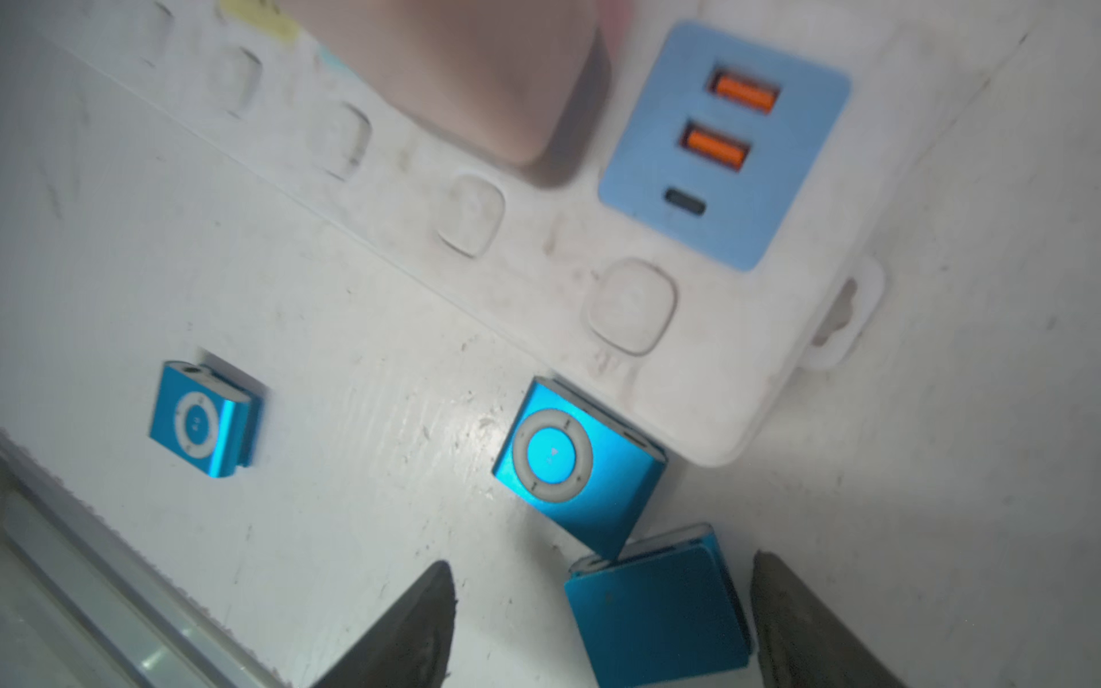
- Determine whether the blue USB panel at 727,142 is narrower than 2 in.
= Yes.
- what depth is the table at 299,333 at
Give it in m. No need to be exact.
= 0.14
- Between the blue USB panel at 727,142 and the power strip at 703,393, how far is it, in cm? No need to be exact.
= 4
